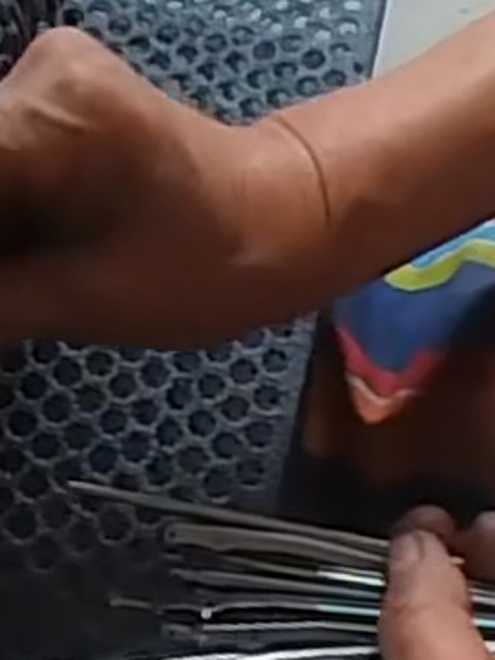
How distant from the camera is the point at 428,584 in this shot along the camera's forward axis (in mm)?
303

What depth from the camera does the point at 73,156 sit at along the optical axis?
26.0 cm

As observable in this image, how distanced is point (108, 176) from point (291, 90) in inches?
6.93

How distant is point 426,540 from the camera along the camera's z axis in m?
0.316

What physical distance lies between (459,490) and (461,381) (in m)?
0.039

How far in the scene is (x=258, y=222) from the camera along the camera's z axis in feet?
0.947

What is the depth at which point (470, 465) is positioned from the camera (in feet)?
1.527

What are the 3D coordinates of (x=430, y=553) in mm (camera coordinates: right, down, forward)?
(44, 53, 312)

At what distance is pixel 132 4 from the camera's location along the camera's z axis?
43.5cm

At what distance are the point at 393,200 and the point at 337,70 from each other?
0.443 ft

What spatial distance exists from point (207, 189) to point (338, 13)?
0.185 metres

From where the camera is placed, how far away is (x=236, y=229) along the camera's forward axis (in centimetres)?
28.5

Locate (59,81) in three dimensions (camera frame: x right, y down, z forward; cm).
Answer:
(-4.1, -5.3, 26.1)

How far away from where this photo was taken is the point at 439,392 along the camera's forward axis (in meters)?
0.467

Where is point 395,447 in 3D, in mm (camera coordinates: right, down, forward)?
(54, 42, 467)

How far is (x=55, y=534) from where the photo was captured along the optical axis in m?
0.367

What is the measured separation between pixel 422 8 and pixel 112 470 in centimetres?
84.2
